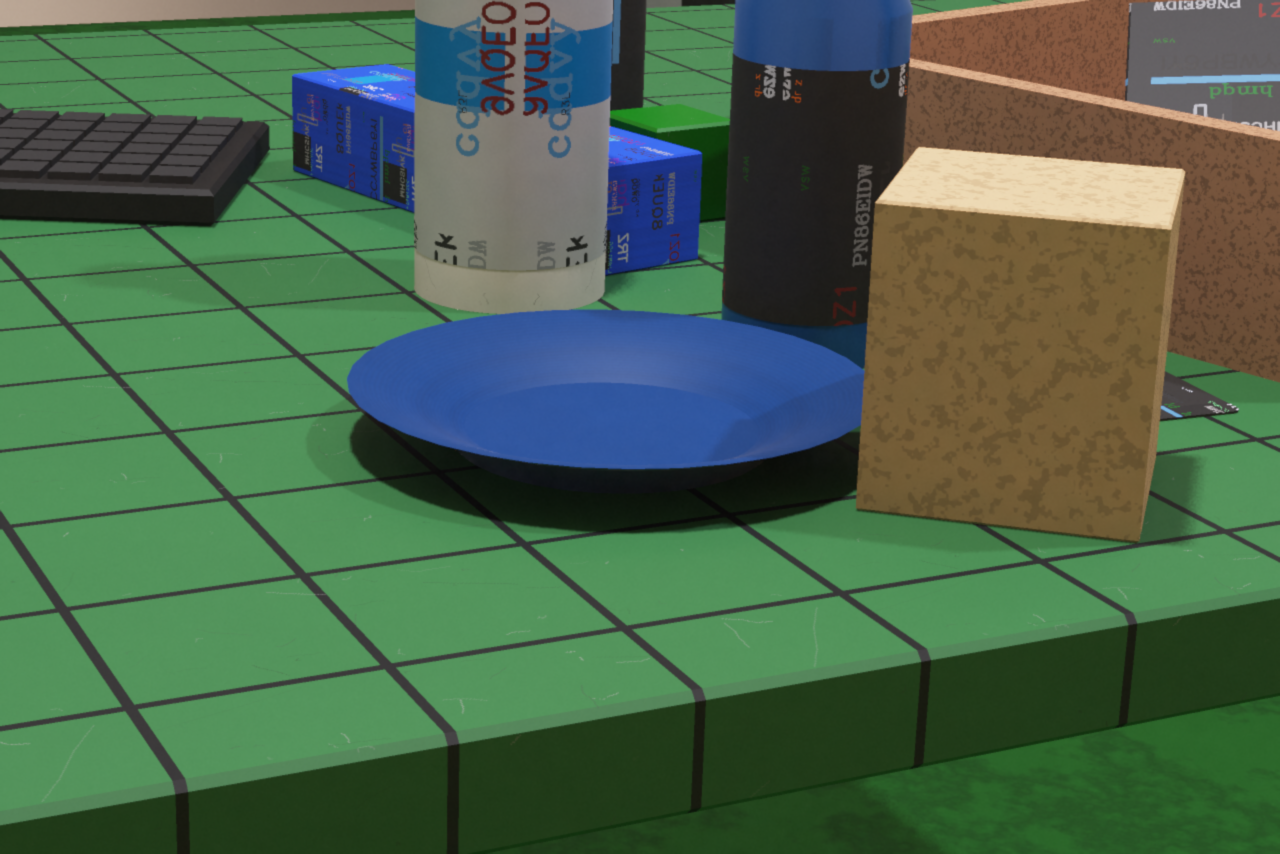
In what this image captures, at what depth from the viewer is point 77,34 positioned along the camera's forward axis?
4.290 ft

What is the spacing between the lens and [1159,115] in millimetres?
796

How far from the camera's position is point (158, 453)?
68.2 cm

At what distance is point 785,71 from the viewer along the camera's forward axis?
74.7 centimetres

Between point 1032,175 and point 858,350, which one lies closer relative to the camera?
point 1032,175

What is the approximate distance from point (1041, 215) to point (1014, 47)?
1.303 feet

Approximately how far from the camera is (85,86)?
1.174 metres

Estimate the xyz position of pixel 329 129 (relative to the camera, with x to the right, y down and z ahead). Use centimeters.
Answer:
(-12.3, -11.8, 99.0)

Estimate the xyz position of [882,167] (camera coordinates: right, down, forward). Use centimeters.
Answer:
(7.4, -7.9, 76.2)

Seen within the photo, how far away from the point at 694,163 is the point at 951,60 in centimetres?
14.5

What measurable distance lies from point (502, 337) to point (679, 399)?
2.35 inches

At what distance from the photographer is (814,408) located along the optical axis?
27.60 inches

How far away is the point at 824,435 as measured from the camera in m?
0.663

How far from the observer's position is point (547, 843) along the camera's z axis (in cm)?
185.8

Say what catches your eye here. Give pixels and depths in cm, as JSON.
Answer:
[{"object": "box", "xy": [1018, 341], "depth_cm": 63.2}]

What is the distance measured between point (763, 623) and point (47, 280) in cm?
36.3

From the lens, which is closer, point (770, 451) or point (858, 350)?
point (770, 451)

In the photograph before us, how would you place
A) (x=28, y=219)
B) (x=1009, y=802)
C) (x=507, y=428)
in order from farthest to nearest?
(x=1009, y=802)
(x=28, y=219)
(x=507, y=428)
